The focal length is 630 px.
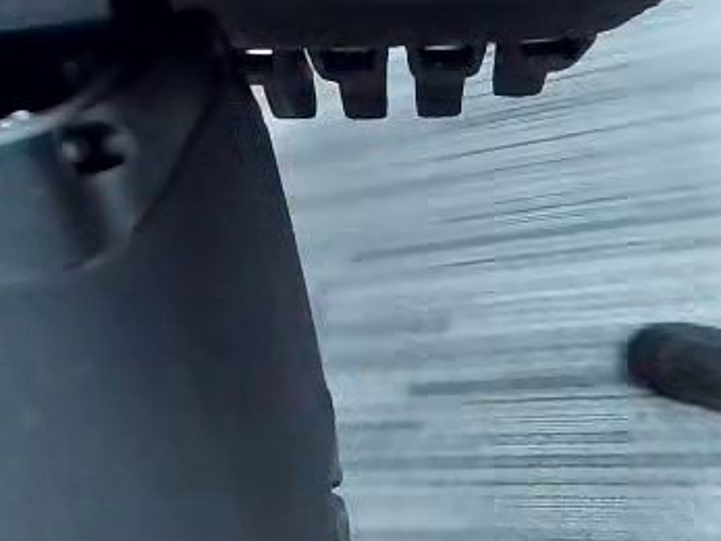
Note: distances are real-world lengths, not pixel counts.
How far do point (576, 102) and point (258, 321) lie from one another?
60.9 cm

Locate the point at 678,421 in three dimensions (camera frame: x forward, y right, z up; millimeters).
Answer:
(549, 272, -127)

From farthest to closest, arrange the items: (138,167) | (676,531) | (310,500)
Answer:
(676,531) → (310,500) → (138,167)

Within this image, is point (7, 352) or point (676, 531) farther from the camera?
point (676, 531)

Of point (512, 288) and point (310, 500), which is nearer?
point (310, 500)

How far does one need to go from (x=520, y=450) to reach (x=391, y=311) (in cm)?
18.0

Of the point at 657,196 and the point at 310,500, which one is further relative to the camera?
the point at 657,196

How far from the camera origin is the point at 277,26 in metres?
0.064

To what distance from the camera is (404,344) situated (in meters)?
0.652

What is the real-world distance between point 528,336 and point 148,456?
579mm

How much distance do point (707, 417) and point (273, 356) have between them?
0.575 meters

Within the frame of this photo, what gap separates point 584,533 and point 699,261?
0.852 ft

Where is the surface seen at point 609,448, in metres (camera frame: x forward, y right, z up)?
(0.572, 0.221, -0.155)

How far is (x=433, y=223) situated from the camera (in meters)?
0.650

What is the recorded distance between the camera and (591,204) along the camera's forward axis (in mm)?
588

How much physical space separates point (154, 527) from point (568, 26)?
66mm

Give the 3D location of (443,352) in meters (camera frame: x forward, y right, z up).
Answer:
(0.635, 0.083, -0.080)

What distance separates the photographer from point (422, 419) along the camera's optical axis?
25.17 inches

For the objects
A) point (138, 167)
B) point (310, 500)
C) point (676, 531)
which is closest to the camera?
point (138, 167)

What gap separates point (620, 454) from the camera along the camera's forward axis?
56.8cm

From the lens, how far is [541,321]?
0.600 meters

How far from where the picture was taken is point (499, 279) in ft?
2.027

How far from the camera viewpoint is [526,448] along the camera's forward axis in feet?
1.967
